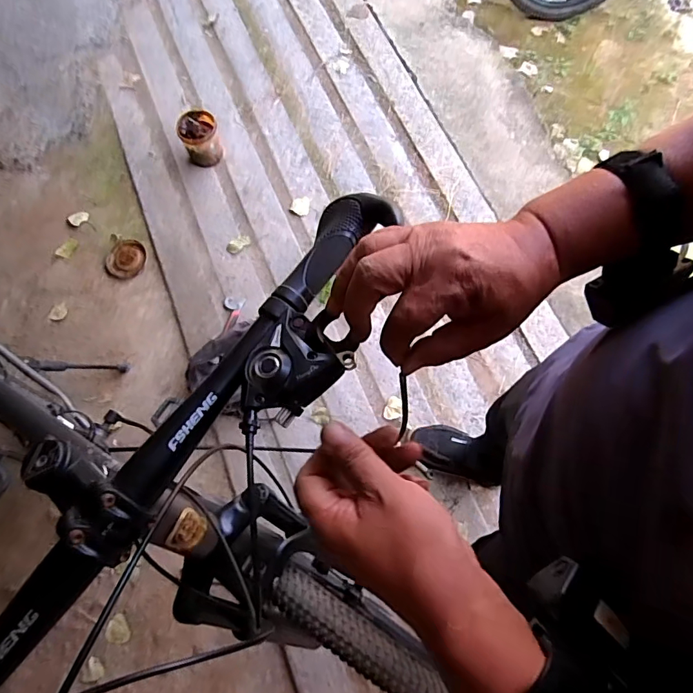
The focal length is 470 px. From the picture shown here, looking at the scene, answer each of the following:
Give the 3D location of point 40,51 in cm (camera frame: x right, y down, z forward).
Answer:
(-107.3, -103.7, 164.2)

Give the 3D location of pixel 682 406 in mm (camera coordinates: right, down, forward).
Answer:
(160, 29, 223)

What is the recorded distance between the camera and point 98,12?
5.533 ft

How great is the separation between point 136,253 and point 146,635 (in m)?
1.023

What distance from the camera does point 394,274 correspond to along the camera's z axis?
283mm

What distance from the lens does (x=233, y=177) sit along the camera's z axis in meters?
1.484

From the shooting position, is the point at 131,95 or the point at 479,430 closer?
the point at 479,430

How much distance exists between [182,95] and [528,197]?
47.85 inches

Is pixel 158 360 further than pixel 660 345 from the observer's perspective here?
Yes

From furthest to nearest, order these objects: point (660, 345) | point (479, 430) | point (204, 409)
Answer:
1. point (479, 430)
2. point (204, 409)
3. point (660, 345)

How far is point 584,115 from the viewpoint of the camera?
1605 millimetres

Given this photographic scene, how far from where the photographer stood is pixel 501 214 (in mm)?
1455

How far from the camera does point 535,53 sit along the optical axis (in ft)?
5.551

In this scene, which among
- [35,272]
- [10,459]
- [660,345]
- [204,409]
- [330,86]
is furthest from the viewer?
[330,86]

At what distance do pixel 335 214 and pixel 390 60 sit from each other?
1.549 meters

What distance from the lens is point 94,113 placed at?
5.060 feet

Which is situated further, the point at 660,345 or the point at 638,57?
the point at 638,57

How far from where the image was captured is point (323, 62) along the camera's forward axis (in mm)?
1686

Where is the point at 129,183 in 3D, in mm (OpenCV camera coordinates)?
(-685, -513, 1472)

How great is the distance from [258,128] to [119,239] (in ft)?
1.870

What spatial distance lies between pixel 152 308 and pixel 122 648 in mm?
847

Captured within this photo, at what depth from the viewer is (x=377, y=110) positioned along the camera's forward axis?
5.226 ft

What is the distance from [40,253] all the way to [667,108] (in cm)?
210.8
